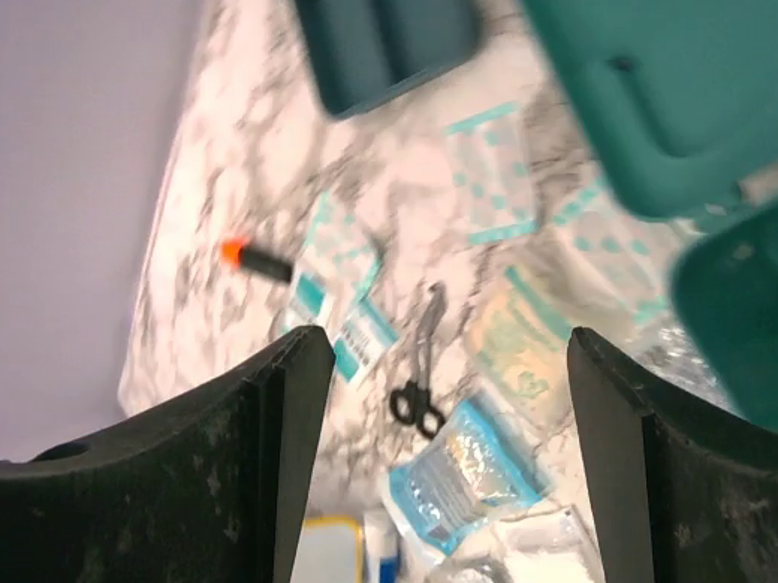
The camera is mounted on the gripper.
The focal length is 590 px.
Question: Quick check: fingertips to the scissors near (412, 407), along the approach axis, how far?
(A) 15.2 centimetres (B) 29.1 centimetres (C) 55.6 centimetres (D) 106.4 centimetres
Answer: A

Question: left or right to line up w/ the scissors near (412, 407)?
(A) left (B) right
Answer: A

